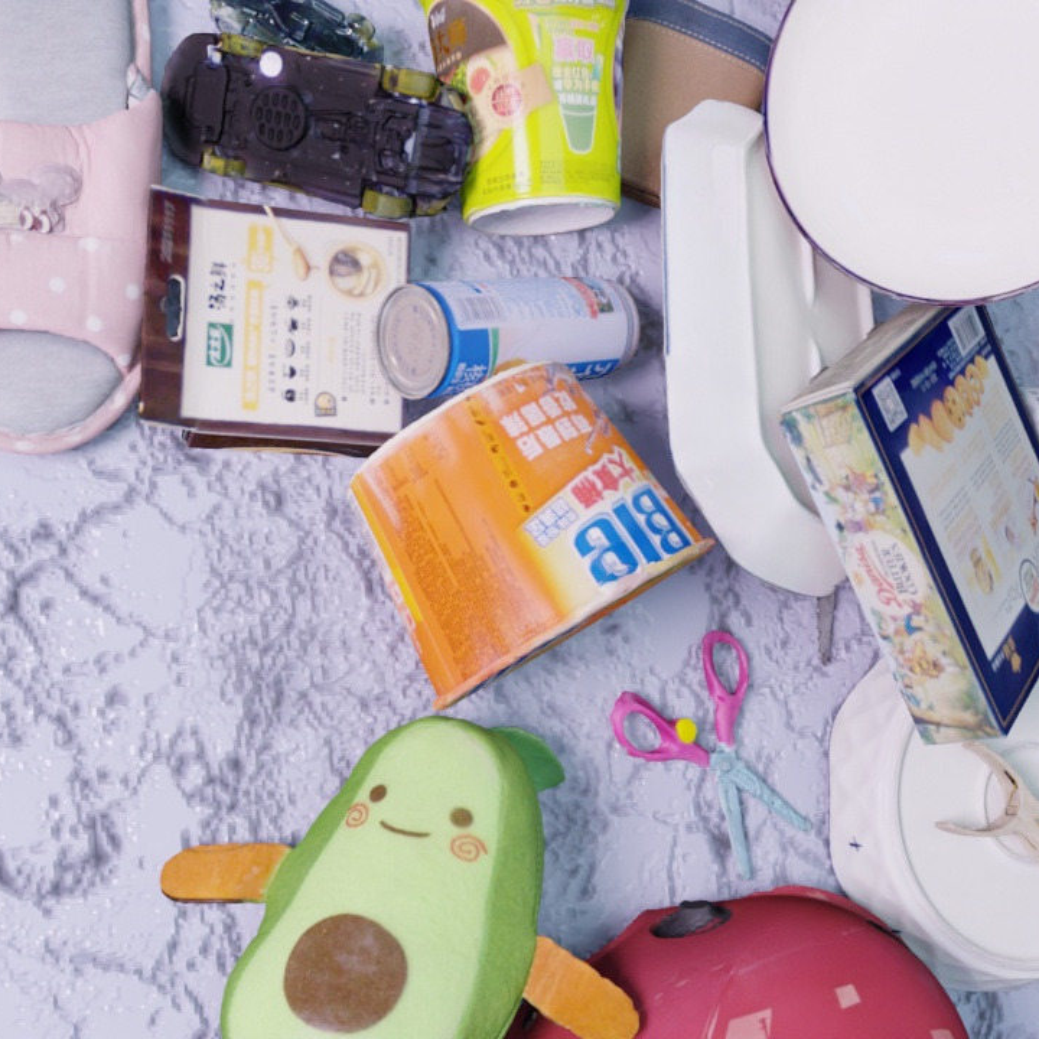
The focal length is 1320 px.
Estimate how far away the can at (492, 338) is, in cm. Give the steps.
Edges: (377, 345), (640, 321)
Real size parallel to the image plane ≈ 12.9 cm
Size in the image = √((640 - 377)² + (345 - 321)²) = 264 px
Distance from the camera = focal length · real size / size in the image = 1320 · 12.9 / 264 = 64.5 cm
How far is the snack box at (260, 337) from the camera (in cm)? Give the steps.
Edges: (138, 408), (412, 408)
Real size parallel to the image plane ≈ 13.1 cm
Size in the image = 412 - 138 = 274 px
Distance from the camera = focal length · real size / size in the image = 1320 · 13.1 / 274 = 63.1 cm
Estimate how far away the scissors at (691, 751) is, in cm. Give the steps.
Edges: (612, 709), (751, 879)
Real size parallel to the image plane ≈ 11.6 cm
Size in the image = √((751 - 612)² + (879 - 709)²) = 220 px
Distance from the camera = focal length · real size / size in the image = 1320 · 11.6 / 220 = 69.6 cm
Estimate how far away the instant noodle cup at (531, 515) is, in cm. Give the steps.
Edges: (433, 704), (713, 539)
Real size parallel to the image plane ≈ 15.1 cm
Size in the image = √((713 - 433)² + (704 - 539)²) = 325 px
Distance from the camera = focal length · real size / size in the image = 1320 · 15.1 / 325 = 61.3 cm
